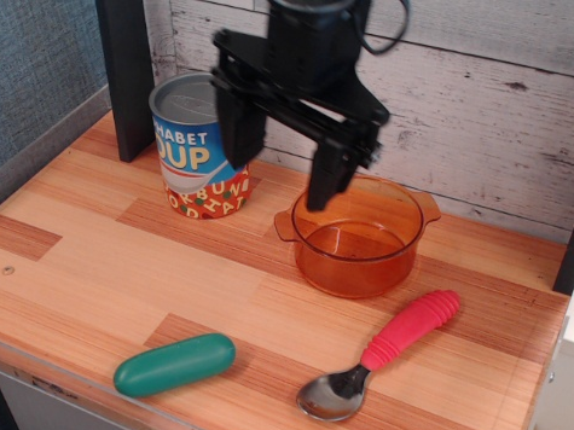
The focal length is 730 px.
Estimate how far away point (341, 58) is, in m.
0.35
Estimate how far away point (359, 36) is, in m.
0.35
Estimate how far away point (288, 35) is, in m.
0.33
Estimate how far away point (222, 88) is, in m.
0.37
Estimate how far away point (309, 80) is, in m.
0.34
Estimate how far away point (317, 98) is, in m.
0.34
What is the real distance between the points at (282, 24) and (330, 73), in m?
0.04
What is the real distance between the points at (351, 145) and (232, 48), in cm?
7.8
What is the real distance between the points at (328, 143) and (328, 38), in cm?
4.7
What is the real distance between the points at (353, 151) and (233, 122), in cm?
6.8
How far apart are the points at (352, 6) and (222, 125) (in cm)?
9.3
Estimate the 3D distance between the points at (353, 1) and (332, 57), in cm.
2.6
